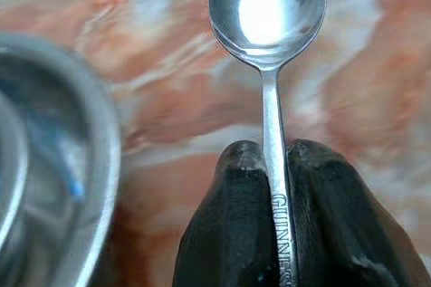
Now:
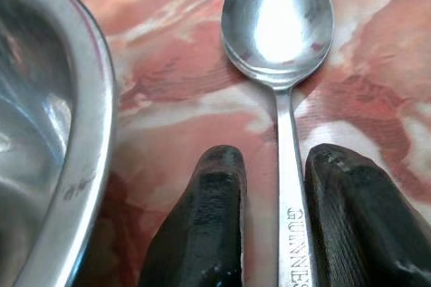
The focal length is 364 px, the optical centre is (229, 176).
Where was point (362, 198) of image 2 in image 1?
on the gripper
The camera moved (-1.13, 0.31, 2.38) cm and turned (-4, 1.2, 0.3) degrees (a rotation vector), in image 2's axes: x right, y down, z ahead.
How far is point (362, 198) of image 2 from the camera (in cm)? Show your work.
Match in image 1: it moves with the camera, so can't triangulate
Depth ≈ 6.8 cm
